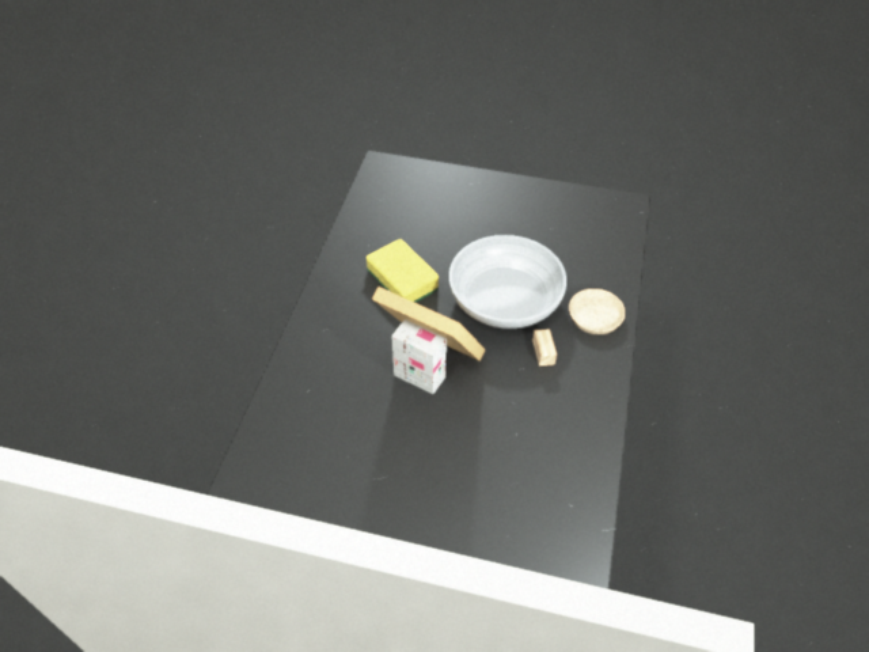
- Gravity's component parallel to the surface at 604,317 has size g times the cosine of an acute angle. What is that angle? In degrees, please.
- 90 deg.
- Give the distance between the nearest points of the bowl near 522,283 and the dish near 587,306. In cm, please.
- 2.0 centimeters.
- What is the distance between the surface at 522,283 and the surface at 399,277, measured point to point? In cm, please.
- 20.1 centimeters.
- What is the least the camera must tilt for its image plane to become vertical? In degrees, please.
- 51 deg.
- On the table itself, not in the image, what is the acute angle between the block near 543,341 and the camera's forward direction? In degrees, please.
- 8 deg.
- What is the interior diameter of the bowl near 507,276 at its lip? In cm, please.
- 17.6 centimeters.
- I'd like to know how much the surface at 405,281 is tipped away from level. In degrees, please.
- 0 deg.
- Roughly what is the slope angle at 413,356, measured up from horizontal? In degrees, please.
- 90 deg.
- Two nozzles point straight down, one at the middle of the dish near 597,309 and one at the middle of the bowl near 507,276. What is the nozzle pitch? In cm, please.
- 14.7 centimeters.
